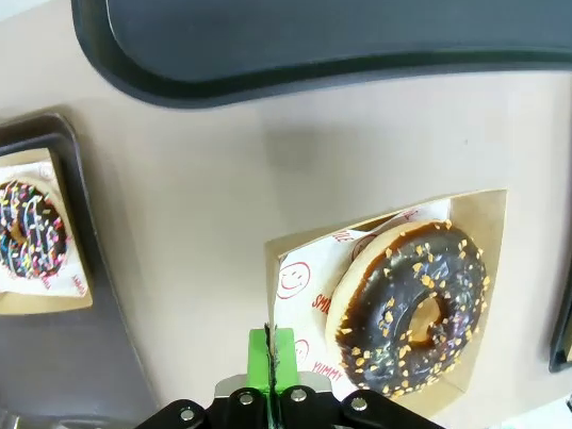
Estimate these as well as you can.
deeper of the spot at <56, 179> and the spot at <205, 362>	spot at <205, 362>
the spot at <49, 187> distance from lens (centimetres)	27.3
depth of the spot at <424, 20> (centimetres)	28.1
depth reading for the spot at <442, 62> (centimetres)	29.1
